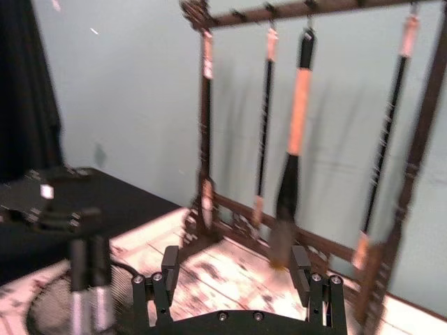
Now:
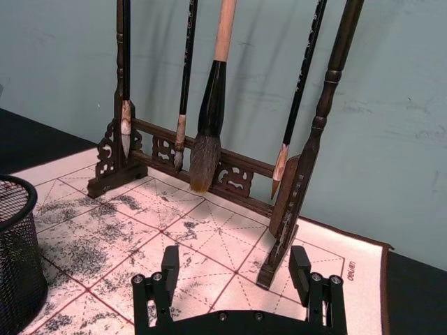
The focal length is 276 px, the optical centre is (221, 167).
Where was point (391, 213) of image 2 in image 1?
out of view
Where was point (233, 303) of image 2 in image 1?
out of view
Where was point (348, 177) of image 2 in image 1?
out of view
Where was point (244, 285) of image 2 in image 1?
out of view
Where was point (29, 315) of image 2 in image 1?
out of view
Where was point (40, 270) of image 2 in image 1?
out of view
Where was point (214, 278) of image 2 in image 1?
out of view
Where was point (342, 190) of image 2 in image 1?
out of view
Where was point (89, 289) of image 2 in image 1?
out of view
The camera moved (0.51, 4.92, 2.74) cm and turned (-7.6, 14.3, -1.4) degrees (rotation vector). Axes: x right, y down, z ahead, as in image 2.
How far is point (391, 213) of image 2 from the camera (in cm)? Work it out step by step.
Same point in image 1: out of view, so can't triangulate
Depth by eye ≈ 35.5 cm
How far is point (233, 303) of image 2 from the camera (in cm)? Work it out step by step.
Same point in image 1: out of view, so can't triangulate
Depth by eye ≈ 25.2 cm
